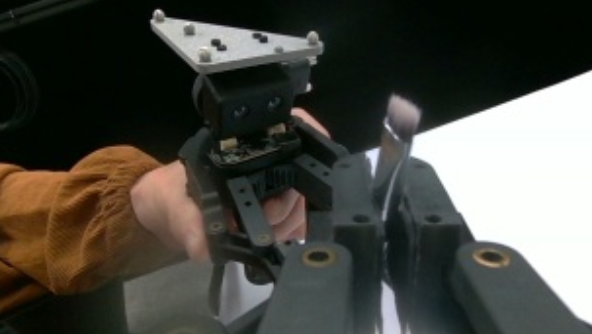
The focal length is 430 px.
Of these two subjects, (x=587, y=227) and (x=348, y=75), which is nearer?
(x=587, y=227)

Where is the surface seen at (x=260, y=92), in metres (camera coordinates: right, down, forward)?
(-0.018, -0.039, 0.225)

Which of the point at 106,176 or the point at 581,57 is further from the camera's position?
the point at 581,57

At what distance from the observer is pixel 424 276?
7.6cm

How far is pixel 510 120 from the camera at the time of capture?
458mm

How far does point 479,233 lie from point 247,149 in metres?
0.190

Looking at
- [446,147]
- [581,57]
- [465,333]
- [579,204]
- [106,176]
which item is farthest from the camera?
[581,57]

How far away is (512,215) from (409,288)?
27.5cm

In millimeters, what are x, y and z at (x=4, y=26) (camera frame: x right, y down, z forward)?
(-666, -326, 1047)

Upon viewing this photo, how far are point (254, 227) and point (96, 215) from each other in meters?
0.193

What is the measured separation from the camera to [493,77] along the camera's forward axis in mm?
999

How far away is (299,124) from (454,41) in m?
0.857

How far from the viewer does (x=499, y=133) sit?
17.29 inches

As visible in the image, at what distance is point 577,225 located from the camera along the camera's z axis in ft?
0.902

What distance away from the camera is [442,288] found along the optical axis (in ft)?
0.248

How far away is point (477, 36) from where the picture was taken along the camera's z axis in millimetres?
966

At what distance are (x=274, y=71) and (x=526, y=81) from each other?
3.198ft

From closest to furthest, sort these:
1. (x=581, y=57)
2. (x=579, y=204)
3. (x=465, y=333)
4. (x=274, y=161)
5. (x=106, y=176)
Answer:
(x=465, y=333) → (x=274, y=161) → (x=579, y=204) → (x=106, y=176) → (x=581, y=57)

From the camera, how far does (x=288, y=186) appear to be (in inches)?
9.58

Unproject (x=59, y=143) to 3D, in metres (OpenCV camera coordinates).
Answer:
(-0.603, -0.061, 1.158)

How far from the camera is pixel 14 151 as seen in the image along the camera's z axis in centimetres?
115.0

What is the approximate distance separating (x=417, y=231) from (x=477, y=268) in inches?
0.52

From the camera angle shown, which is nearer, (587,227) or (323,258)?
(323,258)
